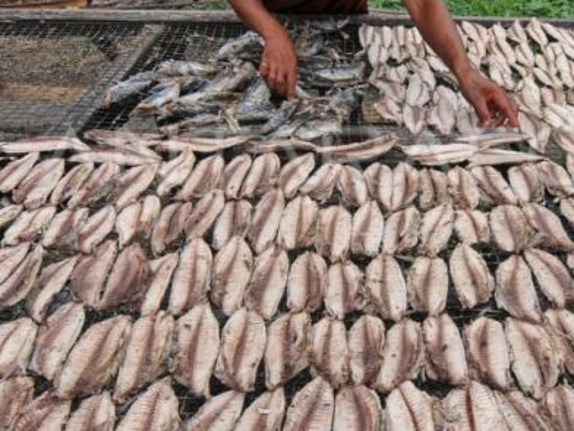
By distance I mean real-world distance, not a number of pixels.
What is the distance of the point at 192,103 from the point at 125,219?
0.96 meters

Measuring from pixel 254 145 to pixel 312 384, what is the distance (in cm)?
138

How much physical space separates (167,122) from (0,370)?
1.55 m

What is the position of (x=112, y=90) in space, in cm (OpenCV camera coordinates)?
(-92, -68, 344)

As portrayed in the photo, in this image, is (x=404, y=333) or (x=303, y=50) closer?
(x=404, y=333)

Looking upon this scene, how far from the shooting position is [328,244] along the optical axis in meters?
2.43

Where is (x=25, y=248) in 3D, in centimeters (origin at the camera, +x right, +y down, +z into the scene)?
(-96, 11, 252)

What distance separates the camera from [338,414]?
1840 mm

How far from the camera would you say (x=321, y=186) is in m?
2.72

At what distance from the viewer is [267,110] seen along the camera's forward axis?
3.25m

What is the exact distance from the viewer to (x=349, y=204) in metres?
2.64

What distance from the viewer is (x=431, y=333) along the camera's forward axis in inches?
80.2

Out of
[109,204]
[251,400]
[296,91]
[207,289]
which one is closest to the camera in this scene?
[251,400]

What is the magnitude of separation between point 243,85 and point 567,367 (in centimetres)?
230

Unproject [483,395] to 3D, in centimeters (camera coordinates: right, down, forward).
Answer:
(59, 54, 183)

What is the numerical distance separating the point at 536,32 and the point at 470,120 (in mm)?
1548

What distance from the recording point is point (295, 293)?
2224 mm

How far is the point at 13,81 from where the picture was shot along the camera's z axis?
410 centimetres

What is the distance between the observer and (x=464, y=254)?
7.61ft

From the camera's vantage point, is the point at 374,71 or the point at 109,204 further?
the point at 374,71

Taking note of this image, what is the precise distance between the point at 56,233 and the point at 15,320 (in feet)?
1.47

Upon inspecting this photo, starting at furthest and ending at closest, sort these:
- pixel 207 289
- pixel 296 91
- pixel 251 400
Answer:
pixel 296 91 > pixel 207 289 > pixel 251 400

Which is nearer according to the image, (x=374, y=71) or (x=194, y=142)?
(x=194, y=142)
